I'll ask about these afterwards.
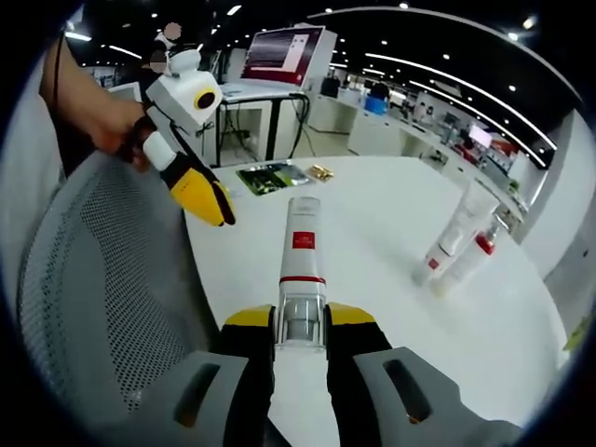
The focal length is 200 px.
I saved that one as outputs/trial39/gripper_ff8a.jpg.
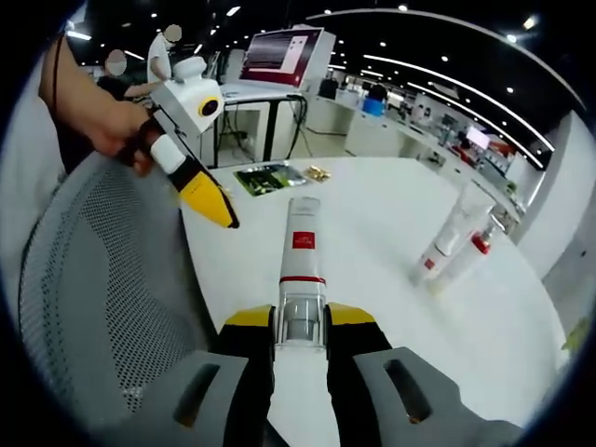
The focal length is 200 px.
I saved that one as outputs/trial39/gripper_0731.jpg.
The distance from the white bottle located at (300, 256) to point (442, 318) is 0.306 m.
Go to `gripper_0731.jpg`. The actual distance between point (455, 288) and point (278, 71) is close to 0.753 m.
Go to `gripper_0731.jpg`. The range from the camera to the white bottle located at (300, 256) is 0.123 m.
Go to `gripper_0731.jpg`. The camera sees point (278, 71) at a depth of 0.493 m.
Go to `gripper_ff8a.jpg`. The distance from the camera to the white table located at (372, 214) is 0.412 m.
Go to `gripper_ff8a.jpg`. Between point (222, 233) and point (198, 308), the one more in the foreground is point (198, 308).
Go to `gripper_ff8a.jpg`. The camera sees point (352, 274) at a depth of 0.281 m.
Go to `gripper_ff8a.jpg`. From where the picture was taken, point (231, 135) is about 2.048 m away.
